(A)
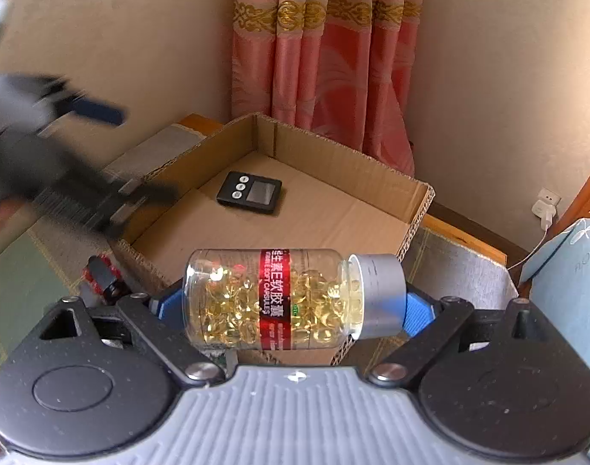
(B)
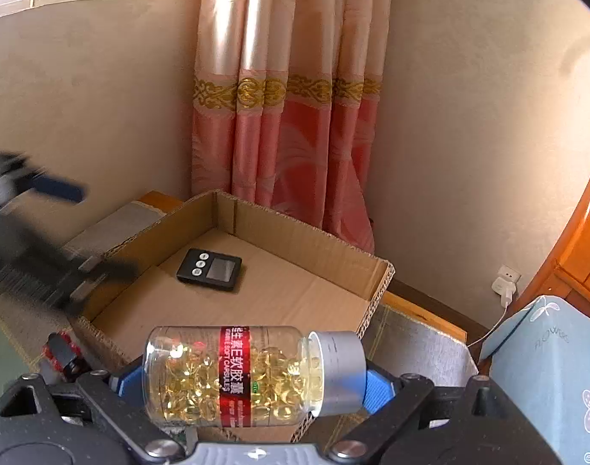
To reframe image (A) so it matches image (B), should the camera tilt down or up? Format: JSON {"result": "up"}
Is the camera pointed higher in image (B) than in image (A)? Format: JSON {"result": "yes"}
